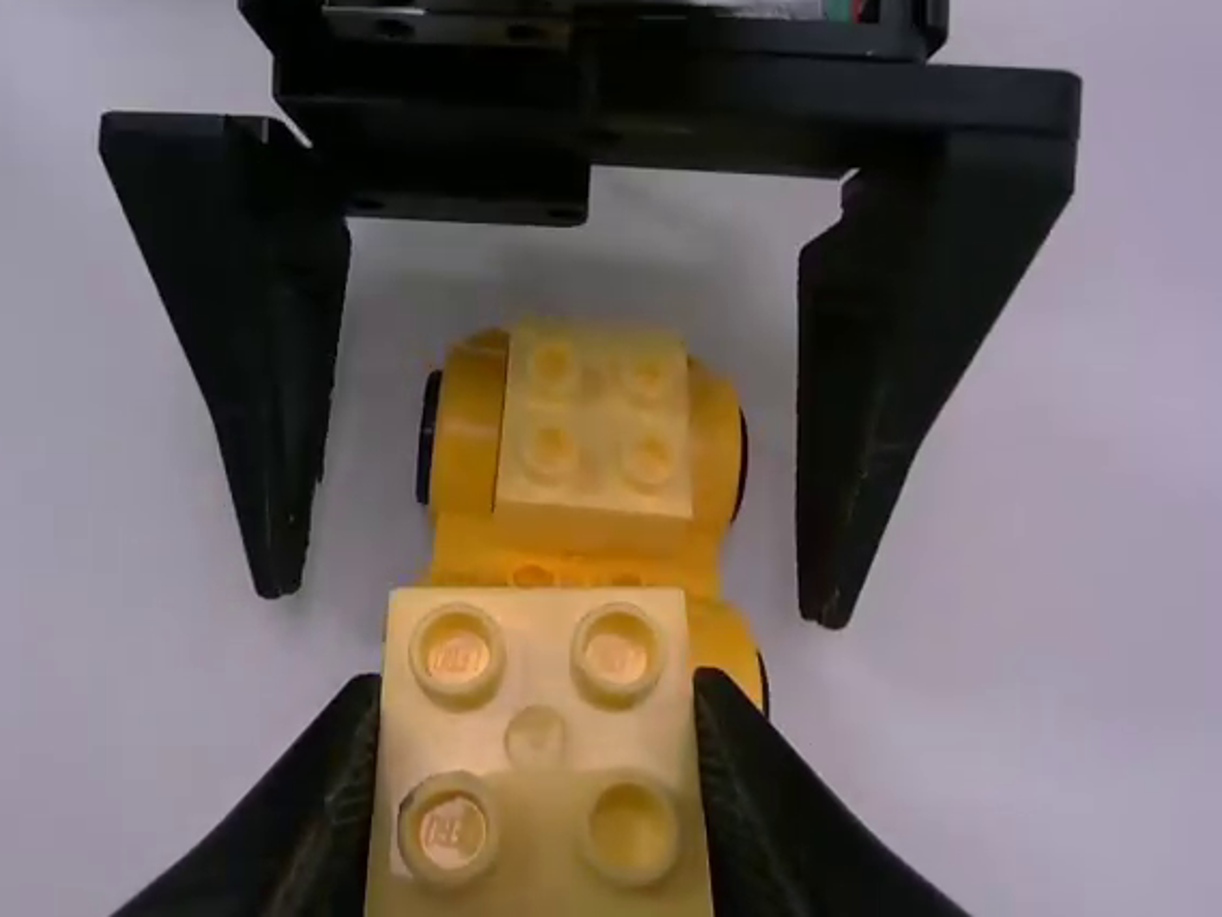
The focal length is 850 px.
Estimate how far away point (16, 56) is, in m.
0.236
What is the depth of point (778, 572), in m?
0.174
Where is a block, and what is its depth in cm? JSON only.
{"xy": [537, 746], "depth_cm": 8.4}
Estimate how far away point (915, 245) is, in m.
0.117
